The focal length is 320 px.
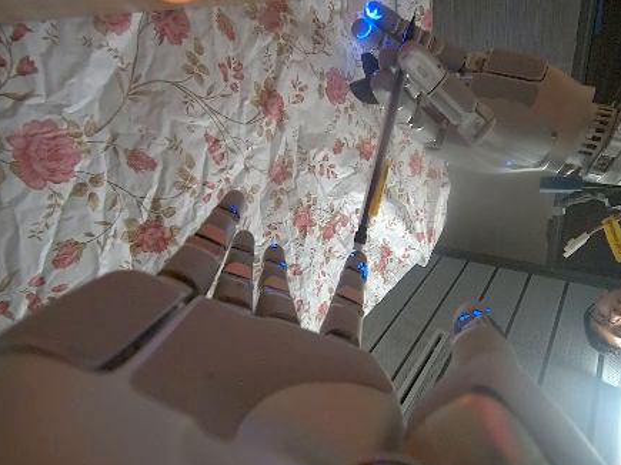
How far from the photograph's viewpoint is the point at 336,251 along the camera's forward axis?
2.803ft

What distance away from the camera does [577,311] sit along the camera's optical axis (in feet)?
5.536

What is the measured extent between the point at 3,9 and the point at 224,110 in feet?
0.971

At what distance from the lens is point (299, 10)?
0.700 m

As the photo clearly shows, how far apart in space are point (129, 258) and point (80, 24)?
0.312 meters

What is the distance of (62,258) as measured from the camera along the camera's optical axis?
466 millimetres

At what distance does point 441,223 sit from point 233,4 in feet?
3.283

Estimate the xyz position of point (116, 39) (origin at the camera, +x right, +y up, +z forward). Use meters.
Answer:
(-0.281, 0.259, 0.481)

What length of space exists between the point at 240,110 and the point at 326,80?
23.8 centimetres

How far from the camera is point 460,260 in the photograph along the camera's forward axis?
2.272 m

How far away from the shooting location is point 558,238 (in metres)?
1.912

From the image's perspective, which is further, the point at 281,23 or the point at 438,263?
the point at 438,263

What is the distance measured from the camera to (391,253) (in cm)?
106.8

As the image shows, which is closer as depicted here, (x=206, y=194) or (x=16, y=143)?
(x=16, y=143)

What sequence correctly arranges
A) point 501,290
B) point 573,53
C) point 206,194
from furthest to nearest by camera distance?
point 501,290, point 573,53, point 206,194

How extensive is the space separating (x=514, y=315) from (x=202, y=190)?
1848 millimetres

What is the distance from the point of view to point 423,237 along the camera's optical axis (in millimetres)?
1190

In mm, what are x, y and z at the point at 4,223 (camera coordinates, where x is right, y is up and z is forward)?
(-392, 10, 420)

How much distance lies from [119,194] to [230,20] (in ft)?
1.138

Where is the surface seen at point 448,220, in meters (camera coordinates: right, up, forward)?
(0.992, 0.078, 2.265)

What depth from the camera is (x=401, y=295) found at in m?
2.058

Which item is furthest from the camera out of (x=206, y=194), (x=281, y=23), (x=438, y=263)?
(x=438, y=263)

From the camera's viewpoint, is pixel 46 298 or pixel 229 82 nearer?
pixel 46 298
